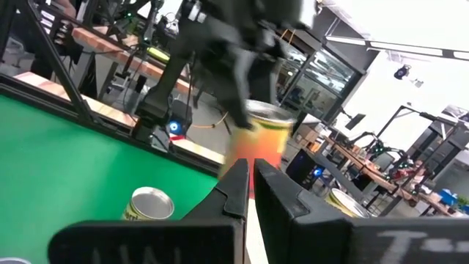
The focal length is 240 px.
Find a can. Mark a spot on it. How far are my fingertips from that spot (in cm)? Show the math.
Where the fingertips would meet: at (257, 171), depth: about 10.9 cm
Can: at (150, 205), depth: about 37.6 cm
Ahead = object depth - fingertip depth = 37.6 - 10.9 = 26.7 cm
Right of the fingertips: about -14.3 cm
Down from the fingertips: about 10.0 cm
Total distance = sqrt(ahead^2 + right^2 + down^2) = sqrt(26.7^2 + (-14.3)^2 + 10.0^2) = 31.9 cm
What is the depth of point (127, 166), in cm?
58.0
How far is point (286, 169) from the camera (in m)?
3.73
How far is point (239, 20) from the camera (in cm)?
24.0
